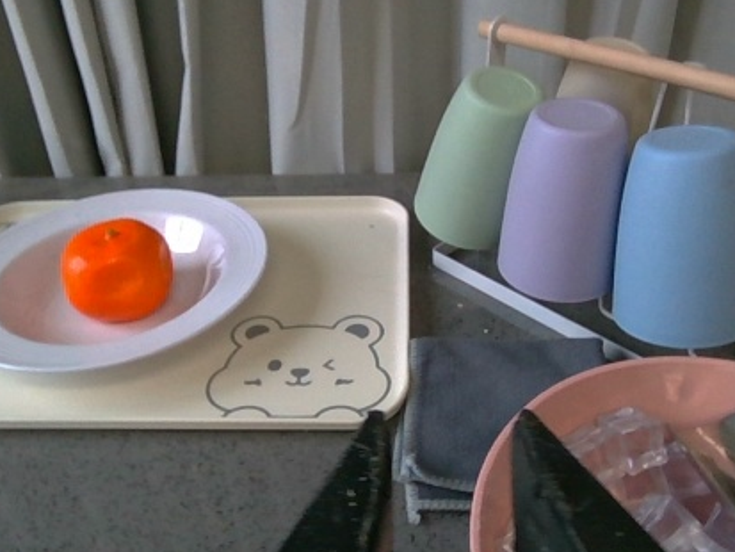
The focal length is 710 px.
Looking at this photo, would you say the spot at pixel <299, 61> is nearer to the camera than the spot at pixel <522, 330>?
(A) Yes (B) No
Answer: B
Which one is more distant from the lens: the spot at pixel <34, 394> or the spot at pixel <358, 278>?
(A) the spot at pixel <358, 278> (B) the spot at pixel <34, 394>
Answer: A
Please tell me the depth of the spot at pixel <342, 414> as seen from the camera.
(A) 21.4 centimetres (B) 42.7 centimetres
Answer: B
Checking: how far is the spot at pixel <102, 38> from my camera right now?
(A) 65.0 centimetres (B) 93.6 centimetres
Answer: A
